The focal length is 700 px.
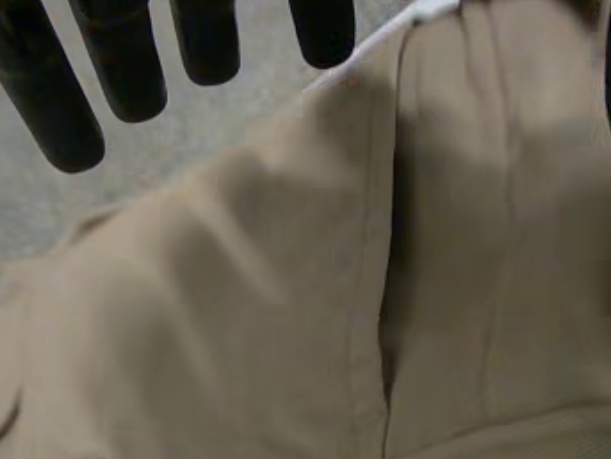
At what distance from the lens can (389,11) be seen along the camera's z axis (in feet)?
2.04

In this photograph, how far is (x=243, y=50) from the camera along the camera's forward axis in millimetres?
570

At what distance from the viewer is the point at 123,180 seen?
54.1 cm

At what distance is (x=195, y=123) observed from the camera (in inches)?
22.02

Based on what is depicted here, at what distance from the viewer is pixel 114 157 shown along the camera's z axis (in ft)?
1.76

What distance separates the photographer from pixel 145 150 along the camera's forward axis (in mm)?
545
